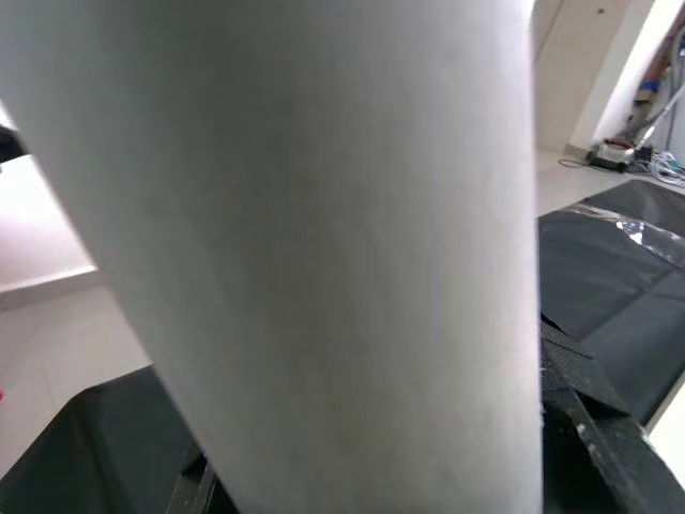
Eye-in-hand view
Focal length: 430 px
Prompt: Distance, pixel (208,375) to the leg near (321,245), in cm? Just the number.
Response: 2

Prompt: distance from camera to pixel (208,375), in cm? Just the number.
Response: 6

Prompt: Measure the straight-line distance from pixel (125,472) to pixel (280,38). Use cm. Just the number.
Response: 23

